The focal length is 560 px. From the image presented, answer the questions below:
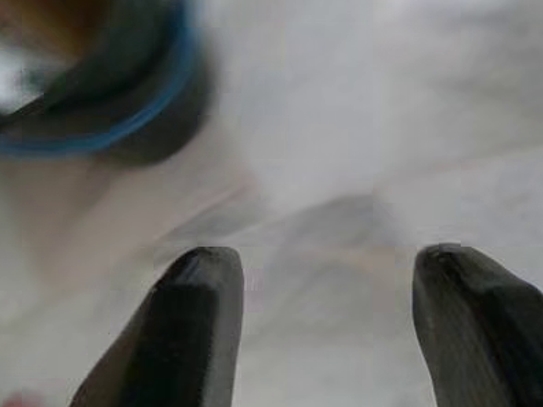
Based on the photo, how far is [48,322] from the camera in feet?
2.538

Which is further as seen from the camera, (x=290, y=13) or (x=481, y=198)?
(x=290, y=13)

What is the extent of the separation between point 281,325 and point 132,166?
0.309 metres

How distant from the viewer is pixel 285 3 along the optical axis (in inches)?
29.15

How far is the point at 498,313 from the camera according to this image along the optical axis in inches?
2.67

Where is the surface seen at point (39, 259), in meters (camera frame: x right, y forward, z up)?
(-0.329, 0.789, -0.080)

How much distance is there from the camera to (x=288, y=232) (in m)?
0.661

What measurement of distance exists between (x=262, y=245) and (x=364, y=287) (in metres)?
0.134

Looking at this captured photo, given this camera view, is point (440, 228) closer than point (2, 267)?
Yes

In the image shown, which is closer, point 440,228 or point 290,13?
point 440,228

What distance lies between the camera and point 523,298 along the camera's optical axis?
0.070 metres

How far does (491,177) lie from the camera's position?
603 mm

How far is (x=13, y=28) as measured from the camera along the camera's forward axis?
56.5 centimetres

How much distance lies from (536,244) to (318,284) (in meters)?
0.240

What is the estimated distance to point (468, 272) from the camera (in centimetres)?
8.0

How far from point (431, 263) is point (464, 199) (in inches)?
21.47

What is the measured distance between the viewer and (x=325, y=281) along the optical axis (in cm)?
63.4

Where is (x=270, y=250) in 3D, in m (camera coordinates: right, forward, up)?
(-0.001, 0.667, -0.056)

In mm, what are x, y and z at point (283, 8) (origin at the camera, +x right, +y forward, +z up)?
(15, 739, 258)

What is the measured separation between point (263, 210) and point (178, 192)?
0.430 feet
